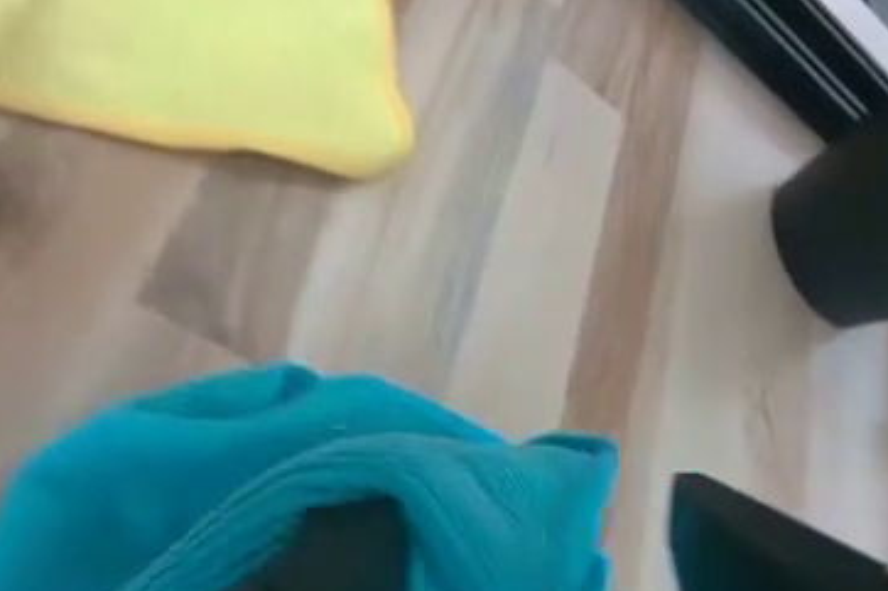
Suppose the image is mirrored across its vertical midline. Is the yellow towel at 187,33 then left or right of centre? right
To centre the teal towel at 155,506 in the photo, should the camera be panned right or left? left
